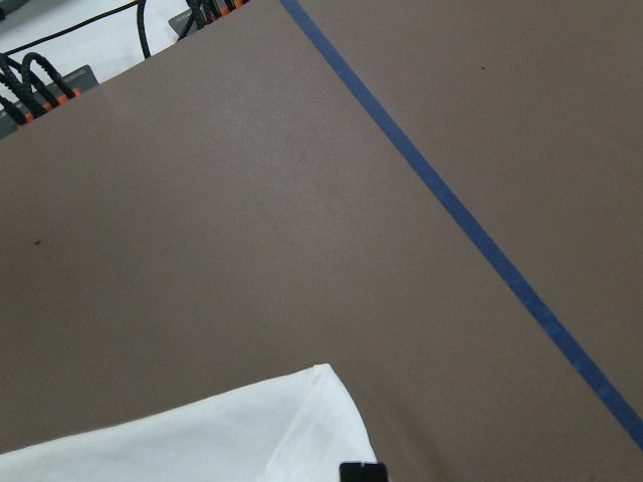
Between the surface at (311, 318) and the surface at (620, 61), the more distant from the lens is the surface at (620, 61).
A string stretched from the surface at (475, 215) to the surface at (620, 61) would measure 14.9 cm.
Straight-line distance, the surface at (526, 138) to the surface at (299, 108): 14.2 cm.
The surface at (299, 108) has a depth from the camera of 29.8 cm.
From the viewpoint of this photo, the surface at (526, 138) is 28.5 cm away.
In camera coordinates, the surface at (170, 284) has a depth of 26.3 cm.
